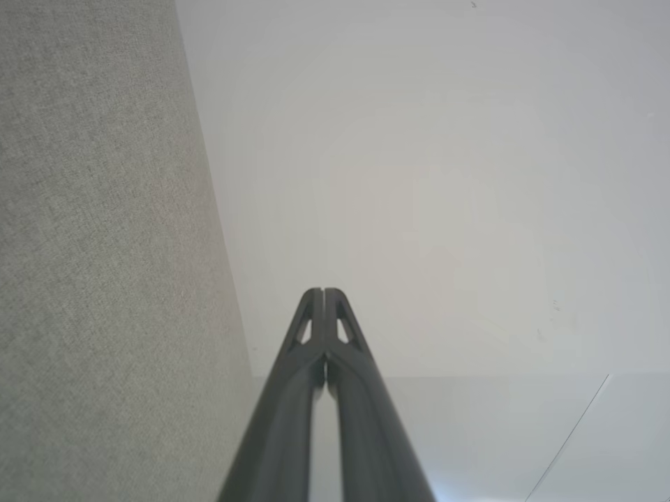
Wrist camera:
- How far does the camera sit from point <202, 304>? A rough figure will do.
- Roughly 34 cm
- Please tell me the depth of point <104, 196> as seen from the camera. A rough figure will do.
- Roughly 20 cm
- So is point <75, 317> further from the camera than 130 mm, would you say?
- Yes
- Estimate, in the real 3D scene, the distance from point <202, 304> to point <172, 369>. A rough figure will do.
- Roughly 7 cm
